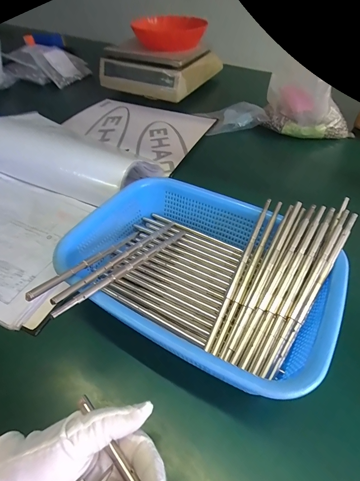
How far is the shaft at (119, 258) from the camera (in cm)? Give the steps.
Opposite edges: (50, 301), (170, 222)
True size ~ 16.8 cm
Apparent size = sqrt((170 - 50)**2 + (301 - 222)**2) = 144 px
Focal length ~ 280 px
Distance from the camera = focal length * true size / apparent size = 280 * 16.8 / 144 = 32.7 cm
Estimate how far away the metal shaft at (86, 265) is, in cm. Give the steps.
Opposite edges: (25, 298), (136, 232)
True size ~ 14.6 cm
Apparent size = sqrt((136 - 25)**2 + (298 - 232)**2) = 129 px
Distance from the camera = focal length * true size / apparent size = 280 * 14.6 / 129 = 31.7 cm
